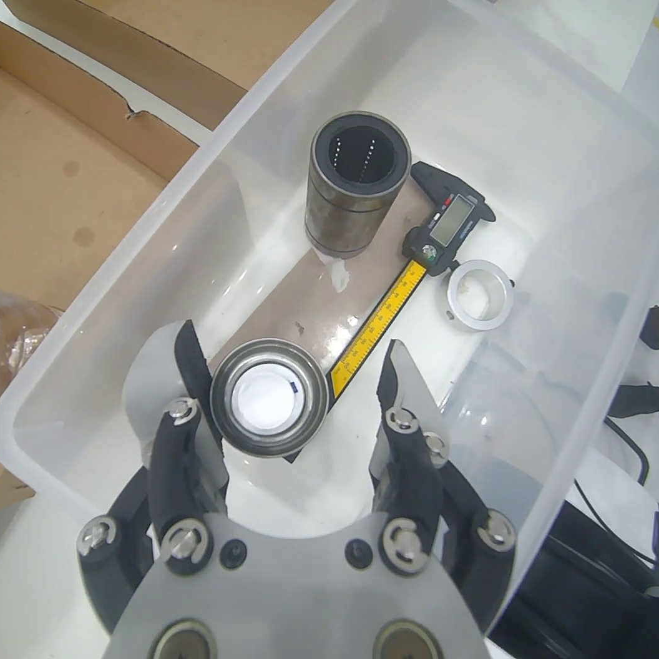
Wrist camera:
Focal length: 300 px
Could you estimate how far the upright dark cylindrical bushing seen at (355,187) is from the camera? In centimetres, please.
Approximately 14.5 centimetres.

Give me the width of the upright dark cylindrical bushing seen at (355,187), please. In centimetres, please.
Around 4.6 centimetres, I'd say.

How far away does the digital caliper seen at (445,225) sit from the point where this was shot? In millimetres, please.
Around 204 millimetres.

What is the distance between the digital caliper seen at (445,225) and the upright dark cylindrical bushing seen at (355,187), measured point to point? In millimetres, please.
Around 96 millimetres, point to point.

